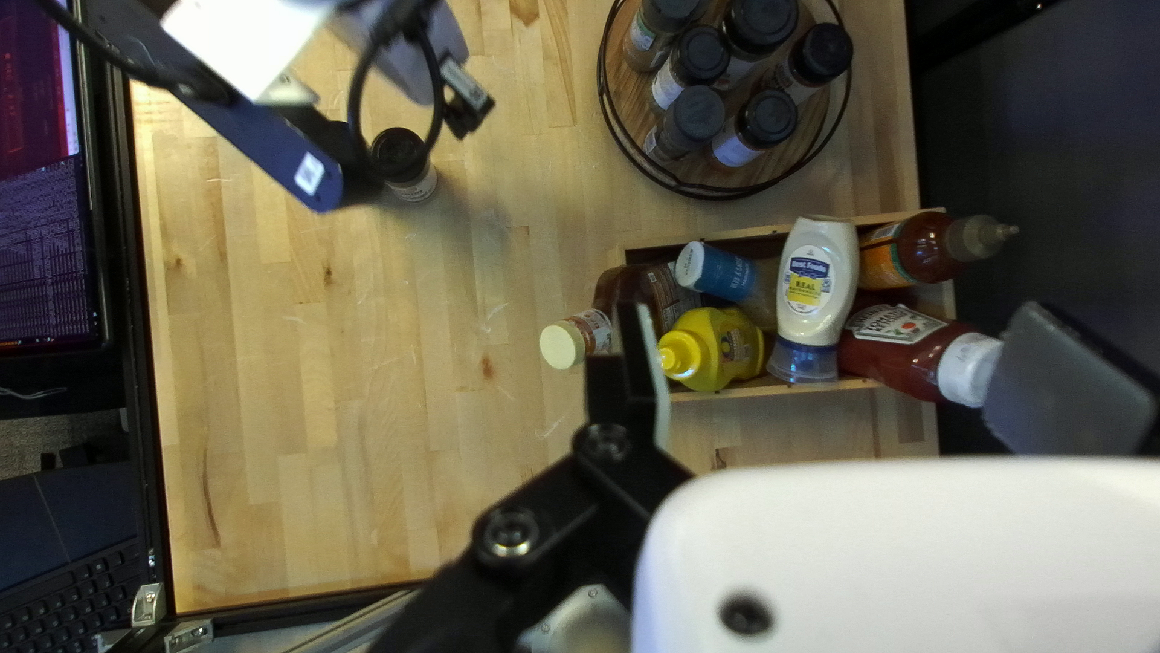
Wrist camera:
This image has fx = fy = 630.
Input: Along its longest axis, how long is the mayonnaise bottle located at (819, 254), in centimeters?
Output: 13.8
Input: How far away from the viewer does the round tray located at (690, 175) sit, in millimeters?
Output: 614
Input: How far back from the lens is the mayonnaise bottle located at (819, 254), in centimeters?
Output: 50.8
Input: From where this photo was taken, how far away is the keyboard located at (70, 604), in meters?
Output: 0.746
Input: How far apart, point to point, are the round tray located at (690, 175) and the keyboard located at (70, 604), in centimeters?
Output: 86.0
